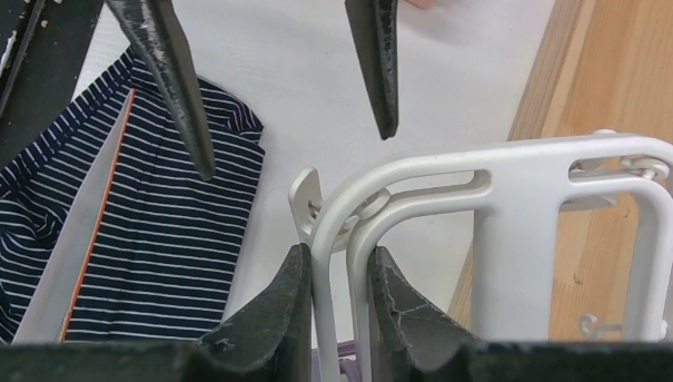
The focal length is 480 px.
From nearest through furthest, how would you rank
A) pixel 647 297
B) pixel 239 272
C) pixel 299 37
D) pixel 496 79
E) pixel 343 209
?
1. pixel 343 209
2. pixel 647 297
3. pixel 239 272
4. pixel 299 37
5. pixel 496 79

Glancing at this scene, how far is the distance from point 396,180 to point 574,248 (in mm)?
345

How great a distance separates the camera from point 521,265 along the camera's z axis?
0.149m

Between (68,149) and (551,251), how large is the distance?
0.314 meters

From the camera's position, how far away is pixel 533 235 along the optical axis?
146mm

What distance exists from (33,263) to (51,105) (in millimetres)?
127

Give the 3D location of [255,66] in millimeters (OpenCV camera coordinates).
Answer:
(-65, -100, 390)

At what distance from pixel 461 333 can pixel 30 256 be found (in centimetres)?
29.0

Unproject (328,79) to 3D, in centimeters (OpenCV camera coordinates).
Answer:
(-0.6, -9.3, 40.5)

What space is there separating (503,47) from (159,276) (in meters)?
0.375

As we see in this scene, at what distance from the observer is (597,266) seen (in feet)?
1.368

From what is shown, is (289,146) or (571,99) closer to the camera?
(289,146)

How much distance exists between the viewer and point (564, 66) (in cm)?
41.1

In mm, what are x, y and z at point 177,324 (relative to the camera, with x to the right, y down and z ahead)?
(-101, 85, 307)

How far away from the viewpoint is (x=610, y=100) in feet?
1.574

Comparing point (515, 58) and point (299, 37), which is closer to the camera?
point (299, 37)

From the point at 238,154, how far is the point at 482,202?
229mm

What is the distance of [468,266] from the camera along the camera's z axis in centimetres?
37.8

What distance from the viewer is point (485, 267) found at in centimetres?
14.9

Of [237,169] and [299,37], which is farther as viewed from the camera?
[299,37]

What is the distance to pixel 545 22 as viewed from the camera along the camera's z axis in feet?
1.623

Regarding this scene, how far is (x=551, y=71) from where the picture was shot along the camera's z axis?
1.393ft

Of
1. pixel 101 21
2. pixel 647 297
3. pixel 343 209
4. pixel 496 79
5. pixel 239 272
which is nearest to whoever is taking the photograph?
pixel 343 209
